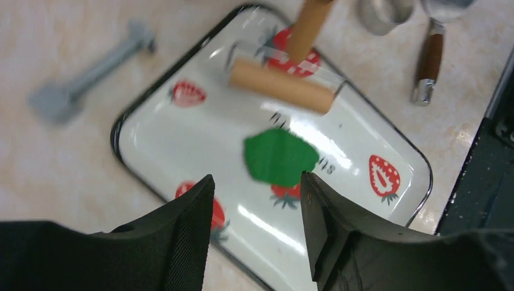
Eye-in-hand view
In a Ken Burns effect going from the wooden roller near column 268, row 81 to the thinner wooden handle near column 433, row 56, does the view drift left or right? Right
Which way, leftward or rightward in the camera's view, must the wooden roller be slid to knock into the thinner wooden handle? Rightward
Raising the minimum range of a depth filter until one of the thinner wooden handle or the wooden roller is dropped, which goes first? The wooden roller
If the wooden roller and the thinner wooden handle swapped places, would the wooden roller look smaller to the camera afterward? Yes
